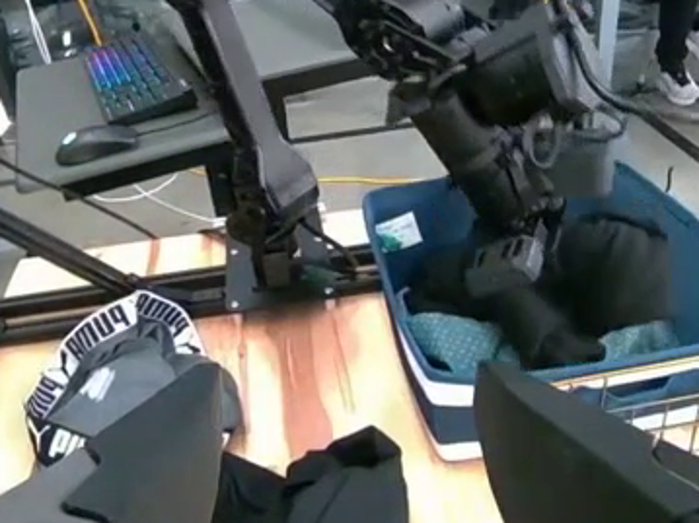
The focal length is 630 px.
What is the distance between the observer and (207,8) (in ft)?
1.867

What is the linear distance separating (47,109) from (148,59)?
0.240 metres

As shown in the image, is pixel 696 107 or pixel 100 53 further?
pixel 696 107

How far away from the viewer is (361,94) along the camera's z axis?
361.8 centimetres

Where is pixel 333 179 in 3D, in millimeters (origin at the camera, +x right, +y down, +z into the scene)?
(-74, -357, 2772)

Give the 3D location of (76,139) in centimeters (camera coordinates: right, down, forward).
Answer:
(-44.0, -19.8, 98.5)

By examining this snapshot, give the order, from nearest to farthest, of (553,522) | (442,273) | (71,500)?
(71,500) < (553,522) < (442,273)

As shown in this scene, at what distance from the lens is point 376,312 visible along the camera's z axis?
73.1cm

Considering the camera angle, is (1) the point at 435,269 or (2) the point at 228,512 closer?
(2) the point at 228,512

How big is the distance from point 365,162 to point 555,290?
242.7 cm

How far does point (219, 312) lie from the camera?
0.744m

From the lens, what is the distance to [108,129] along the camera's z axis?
102.3 cm

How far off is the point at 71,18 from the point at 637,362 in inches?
136.50

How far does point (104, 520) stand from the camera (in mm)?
55

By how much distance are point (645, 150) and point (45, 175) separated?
2.671 m

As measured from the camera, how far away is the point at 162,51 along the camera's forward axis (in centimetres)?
135.0

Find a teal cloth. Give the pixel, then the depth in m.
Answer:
(472, 339), 0.545 m

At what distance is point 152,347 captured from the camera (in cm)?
64.0
